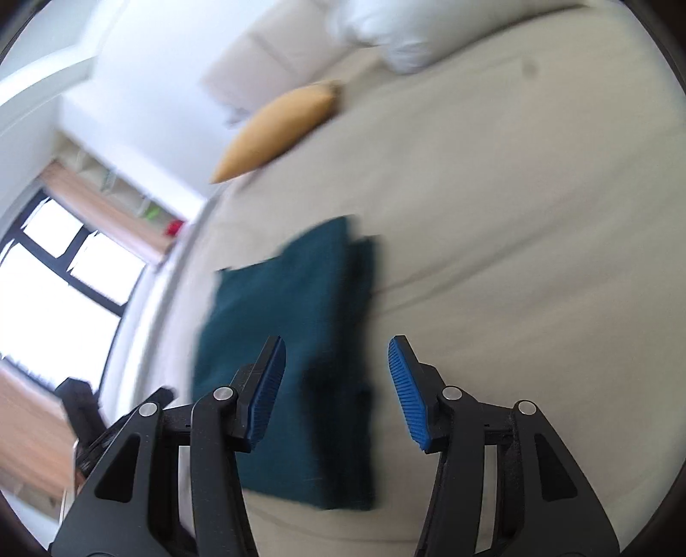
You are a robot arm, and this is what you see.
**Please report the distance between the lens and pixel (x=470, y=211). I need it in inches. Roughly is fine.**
7

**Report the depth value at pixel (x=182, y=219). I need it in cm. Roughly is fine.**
189

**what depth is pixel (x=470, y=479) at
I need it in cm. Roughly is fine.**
4

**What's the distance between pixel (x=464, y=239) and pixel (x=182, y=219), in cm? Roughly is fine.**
225

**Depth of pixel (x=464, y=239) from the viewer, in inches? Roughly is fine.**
7

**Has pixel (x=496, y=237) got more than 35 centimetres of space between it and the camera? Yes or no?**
no

